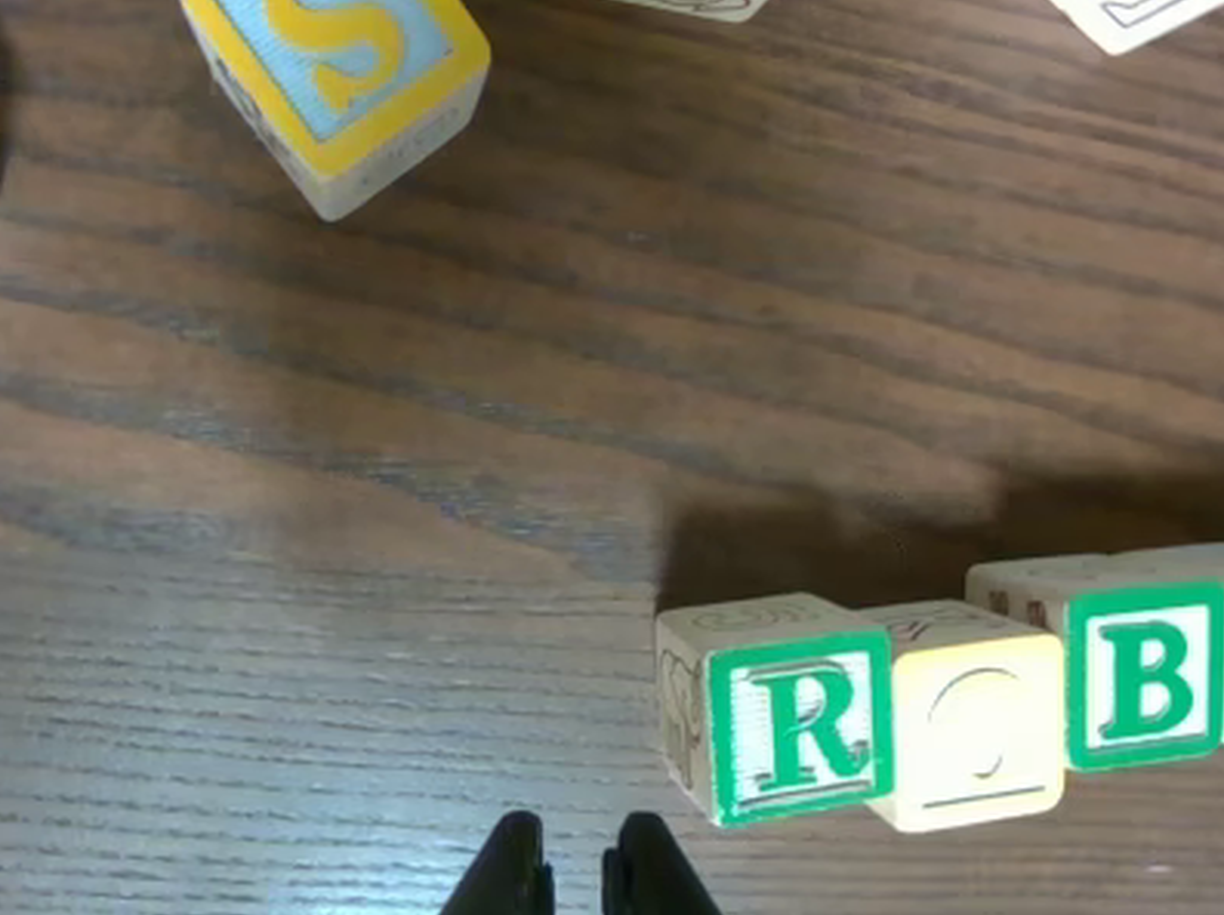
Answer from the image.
Poking the yellow-faced block at (340, 38) so it drifts away from the green-lettered cube at (772, 663): right or left side, as the camera sees it?
right
In this photo, which way should my eyes move to go from the green-lettered cube at (772, 663) to the yellow-faced block at (340, 38), left or right?
left
